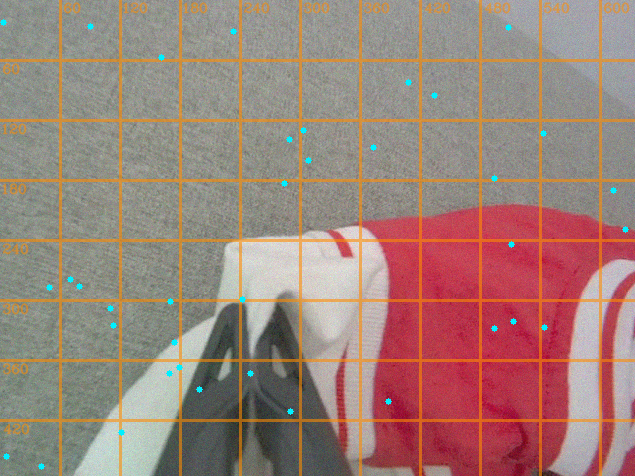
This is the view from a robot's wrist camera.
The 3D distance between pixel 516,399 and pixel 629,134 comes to 29 centimetres.
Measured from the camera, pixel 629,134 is 34 centimetres away.
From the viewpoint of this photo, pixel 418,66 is 25 centimetres away.
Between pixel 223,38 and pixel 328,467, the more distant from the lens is pixel 223,38.
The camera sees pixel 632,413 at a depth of 15 centimetres.
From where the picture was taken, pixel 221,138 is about 17 centimetres away.
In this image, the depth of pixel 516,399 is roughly 13 centimetres.
